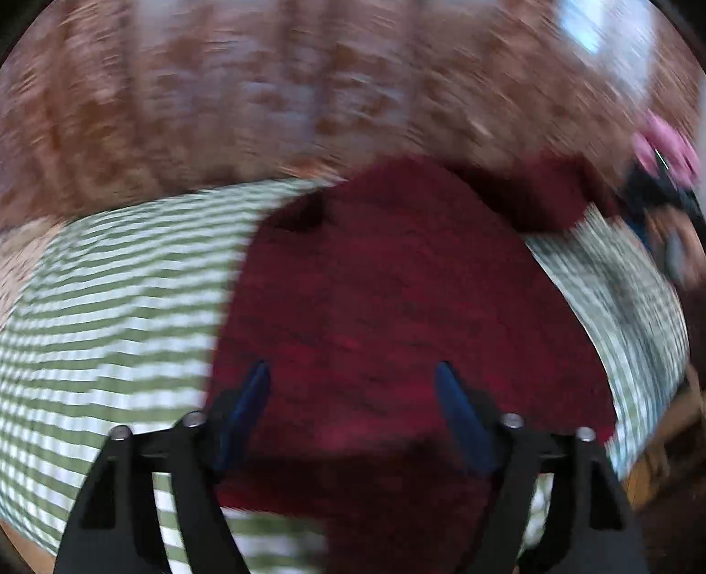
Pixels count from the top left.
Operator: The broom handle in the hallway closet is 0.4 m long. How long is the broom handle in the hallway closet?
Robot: 0.4 m
Operator: Can you see whether the brown patterned curtain @ (305, 89) or point (440, 112) is farther from the camera?
Robot: point (440, 112)
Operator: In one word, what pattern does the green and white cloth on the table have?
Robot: Checked
Operator: distance from camera to point (233, 171), in cm?
Robot: 45.2
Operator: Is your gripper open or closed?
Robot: It is open
Operator: How long would a straight line from point (154, 366) to the brown patterned curtain @ (305, 89) be, in cm?
Robot: 44.0
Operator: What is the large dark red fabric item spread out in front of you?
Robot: A long-sleeved garment
